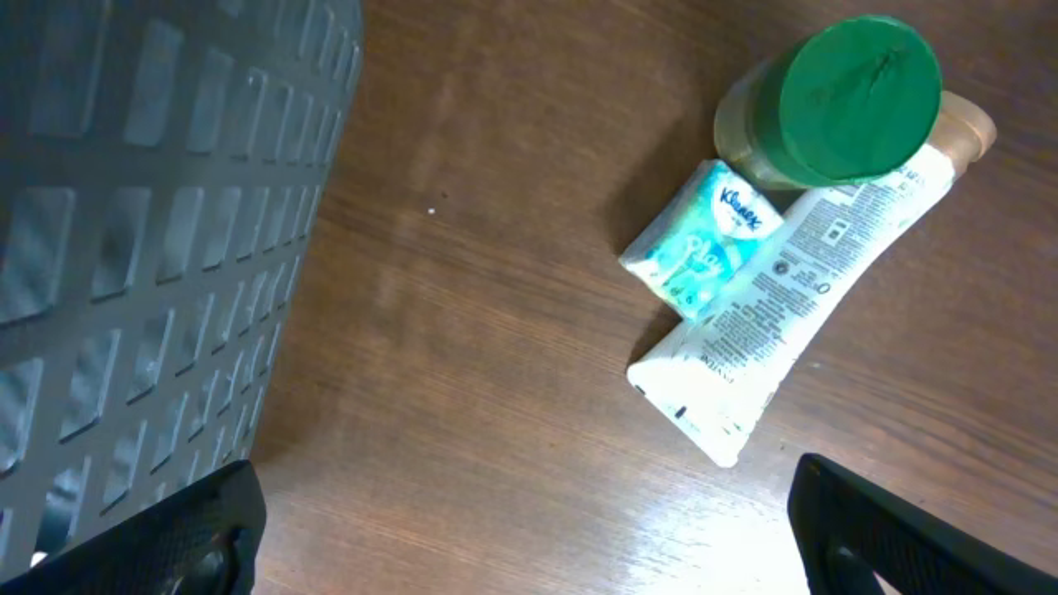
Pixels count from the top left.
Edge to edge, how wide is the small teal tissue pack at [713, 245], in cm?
4.9 centimetres

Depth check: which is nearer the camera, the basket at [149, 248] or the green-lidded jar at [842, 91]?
the basket

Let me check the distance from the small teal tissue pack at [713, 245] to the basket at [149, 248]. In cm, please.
23.9 centimetres

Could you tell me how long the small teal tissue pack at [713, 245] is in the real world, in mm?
74 millimetres

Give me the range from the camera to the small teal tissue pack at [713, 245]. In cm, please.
27.8 centimetres

